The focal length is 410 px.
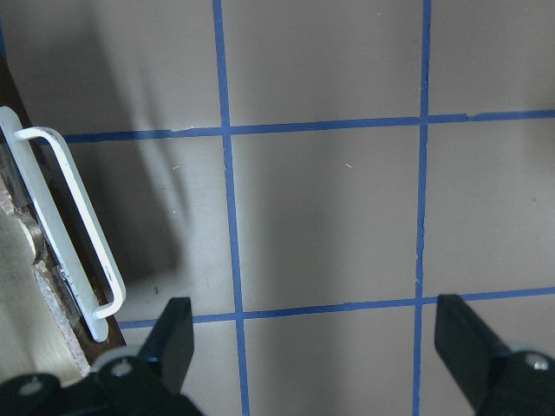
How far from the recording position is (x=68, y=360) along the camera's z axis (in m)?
0.37

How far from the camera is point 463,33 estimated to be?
1.539 feet

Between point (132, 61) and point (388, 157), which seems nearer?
point (132, 61)

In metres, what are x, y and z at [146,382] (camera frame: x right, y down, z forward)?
(-0.032, 0.041, 0.094)

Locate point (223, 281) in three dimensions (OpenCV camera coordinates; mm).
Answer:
(-77, 94, 509)

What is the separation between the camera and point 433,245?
0.52 metres

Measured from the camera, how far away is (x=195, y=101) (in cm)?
46.2

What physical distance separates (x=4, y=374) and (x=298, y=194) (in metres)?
0.35

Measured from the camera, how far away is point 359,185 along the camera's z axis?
497mm

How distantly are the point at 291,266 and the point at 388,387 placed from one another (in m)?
0.23

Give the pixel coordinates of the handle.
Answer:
(78,225)

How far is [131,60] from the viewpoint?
0.45 metres

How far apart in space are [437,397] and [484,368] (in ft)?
1.76

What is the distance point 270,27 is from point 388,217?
0.26 meters

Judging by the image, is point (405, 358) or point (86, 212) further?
point (405, 358)

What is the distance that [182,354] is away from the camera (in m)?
0.13

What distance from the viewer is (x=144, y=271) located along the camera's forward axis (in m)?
0.50

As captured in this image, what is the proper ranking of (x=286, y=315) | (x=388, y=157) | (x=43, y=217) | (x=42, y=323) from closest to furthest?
(x=43, y=217), (x=42, y=323), (x=388, y=157), (x=286, y=315)
